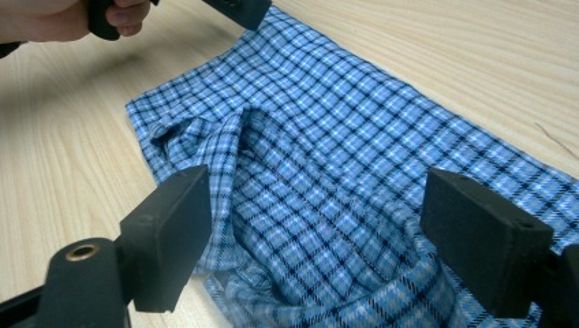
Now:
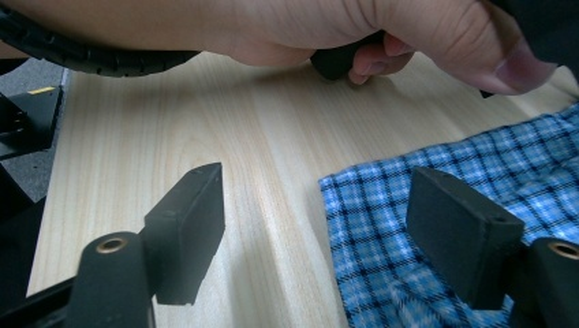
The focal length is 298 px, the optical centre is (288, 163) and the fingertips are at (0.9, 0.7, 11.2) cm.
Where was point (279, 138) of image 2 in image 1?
[110, 97]
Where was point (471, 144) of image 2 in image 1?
[209, 66]
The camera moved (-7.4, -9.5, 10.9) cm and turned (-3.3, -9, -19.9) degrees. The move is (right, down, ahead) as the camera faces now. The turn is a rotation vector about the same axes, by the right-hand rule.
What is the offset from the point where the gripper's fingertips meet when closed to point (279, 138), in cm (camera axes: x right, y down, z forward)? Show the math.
In image 1: (110, 97)
Lens distortion: small
Corrected for the turn = (110, 97) rotated by (3.3, 9, 19.9) degrees = (198, 38)
Shift in y = 38 - 138 = -100 px
Pixels from centre = 38 - 163 = -125 px
Depth = (focal length * move down - pixels from centre * move ahead) / shift = (298 * (-9.5) - (-125) * 10.9) / (-100) = (-2831 - (-1362.5)) / (-100) = -1468.5 / (-100) = 14.7 cm
Right of the camera = (x - centre x) * depth / focal length = (279 - 288) * 14.7 / 298 = -0.4 cm
Down from the camera = (y - centre y) * depth / focal length = (138 - 163) * 14.7 / 298 = -1.2 cm
From the fingertips = (right, down, depth) - fingertips = (-0.4, -1.2, 14.7) - (0.9, 0.7, 11.2) = (-1.3, -1.9, 3.5) cm
Between the fingers? no
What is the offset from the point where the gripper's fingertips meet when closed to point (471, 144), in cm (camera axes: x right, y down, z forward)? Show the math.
In image 1: (209, 66)
Lens distortion: small
Corrected for the turn = (209, 66) rotated by (3.3, 9, 19.9) degrees = (296, 36)
Shift in x = 296 - 471 = -175 px
Pixels from centre = 296 - 288 = 8 px
Depth = (focal length * move right - pixels from centre * move ahead) / shift = (298 * (-7.4) - 8 * 10.9) / (-175) = (-2205.2 - 87.2) / (-175) = -2292.4 / (-175) = 13.1 cm
Right of the camera = (x - centre x) * depth / focal length = (471 - 288) * 13.1 / 298 = 8.0 cm
Down from the camera = (y - centre y) * depth / focal length = (144 - 163) * 13.1 / 298 = -0.8 cm
From the fingertips = (right, down, depth) - fingertips = (8.0, -0.8, 13.1) - (0.9, 0.7, 11.2) = (7.1, -1.5, 1.9) cm
Between the fingers? no
